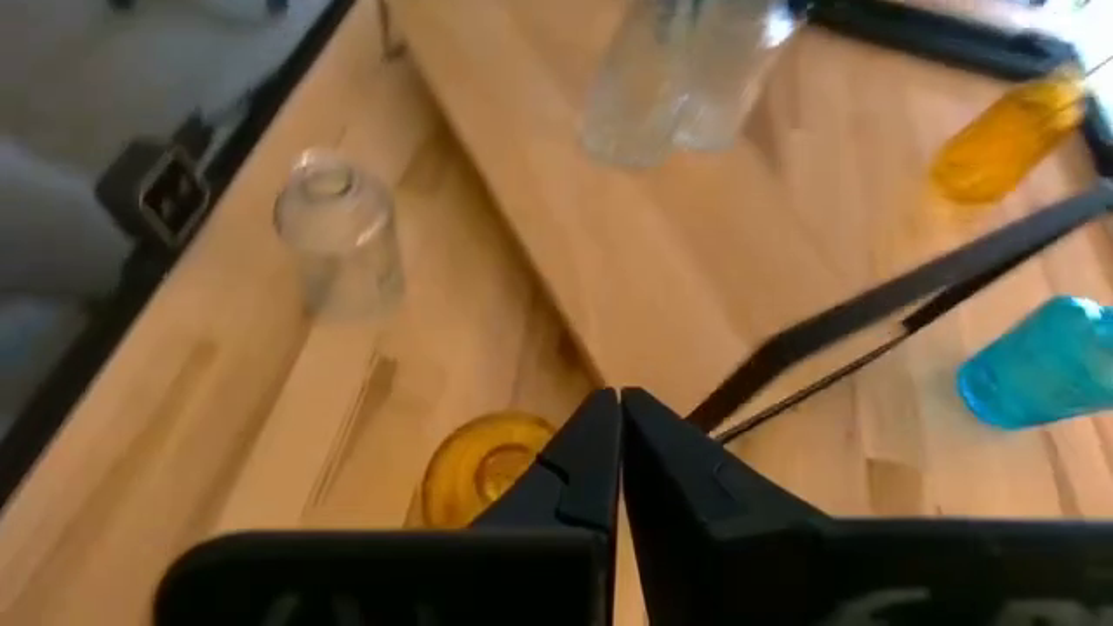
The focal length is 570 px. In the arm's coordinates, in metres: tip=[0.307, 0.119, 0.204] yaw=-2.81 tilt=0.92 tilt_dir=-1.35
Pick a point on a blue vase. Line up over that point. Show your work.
Blue vase: pixel (1037, 379)
Spot straight below the gripper: (528, 566)
Gap right in the image ~ 0.302 m
Gap up in the image ~ 0.103 m
Image right, in the arm's axes = (cos(yaw), sin(yaw)) = (cos(-2.81), sin(-2.81)) = (-0.946, -0.326)
Image up, in the arm's axes = (-sin(yaw), cos(yaw)) = (0.326, -0.946)
Move = gap right * image right + gap up * image up = 0.302 * (-0.946, -0.326) + 0.103 * (0.326, -0.946) = (-0.252, -0.196) m
Goal = tip + move = (0.307, 0.119) + (-0.252, -0.196) = (0.055, -0.077) m
Length of the move = sqrt((-0.252)**2 + (-0.196)**2) = 0.319 m
Lined up already (within 0.02 m)? 0.319 >= 0.02, so no
